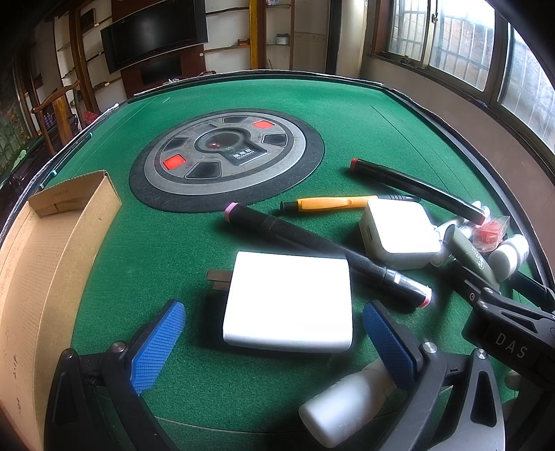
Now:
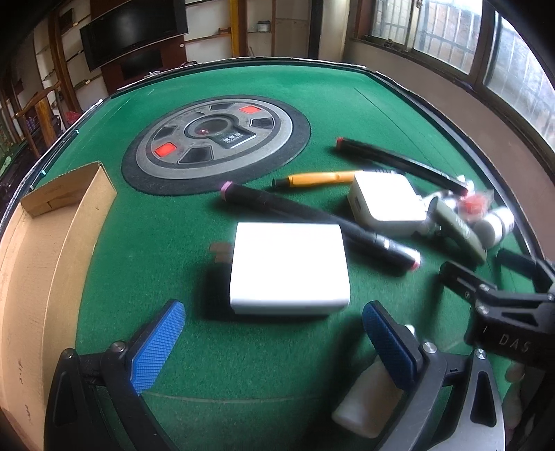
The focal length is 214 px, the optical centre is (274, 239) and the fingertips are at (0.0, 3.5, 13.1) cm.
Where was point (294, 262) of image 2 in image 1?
[295, 299]
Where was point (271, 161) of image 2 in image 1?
[281, 181]
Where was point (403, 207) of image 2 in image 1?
[417, 238]
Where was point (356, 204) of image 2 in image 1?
[367, 233]
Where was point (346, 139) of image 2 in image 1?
[360, 160]
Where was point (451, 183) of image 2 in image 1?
[467, 208]
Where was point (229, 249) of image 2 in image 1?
[227, 279]
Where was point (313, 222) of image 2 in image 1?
[318, 254]
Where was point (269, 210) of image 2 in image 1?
[274, 236]
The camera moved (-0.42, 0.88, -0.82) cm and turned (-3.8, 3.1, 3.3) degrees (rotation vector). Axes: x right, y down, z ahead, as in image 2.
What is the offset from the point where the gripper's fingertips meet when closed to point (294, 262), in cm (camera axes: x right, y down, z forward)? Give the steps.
Match in image 1: (295, 299)
Lens distortion: small
Without the rotation = (295, 299) rotated by (3.8, -3.1, -3.3) degrees = (286, 283)
Shift in y = 283 - 262 = 21 px
Pixels from centre = 283 - 239 = 44 px
Depth = (focal length * move down - pixels from centre * move ahead) / shift = (214 * 0.88 - 44 * (-0.82)) / 21 = (188.32 - (-36.08)) / 21 = 224.4 / 21 = 10.7 cm
Right of the camera = (x - centre x) * depth / focal length = (294 - 274) * 10.7 / 214 = 1.0 cm
Down from the camera = (y - centre y) * depth / focal length = (262 - 239) * 10.7 / 214 = 1.1 cm
Offset = (right, down, depth) - fingertips = (1.0, 1.1, 10.7) - (0.0, 3.5, 13.1) = (1.0, -2.4, -2.4) cm
If I closed now, would that point be between the fingertips? no
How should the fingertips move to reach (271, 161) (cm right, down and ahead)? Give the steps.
Match in image 1: (281, 181)
Lens distortion: small
Without the rotation = (281, 181) rotated by (3.8, -3.1, -3.3) degrees = (266, 165)
Shift in x = 266 - 271 = -5 px, too small to triangulate
Depth by eye ~ 18.3 cm
Right of the camera ~ -0.2 cm
Down from the camera ~ -7.0 cm
Offset = (right, down, depth) - fingertips = (-0.2, -7.0, 18.3) - (0.0, 3.5, 13.1) = (-0.2, -10.5, 5.2) cm
If I closed now, would that point be between the fingertips? no
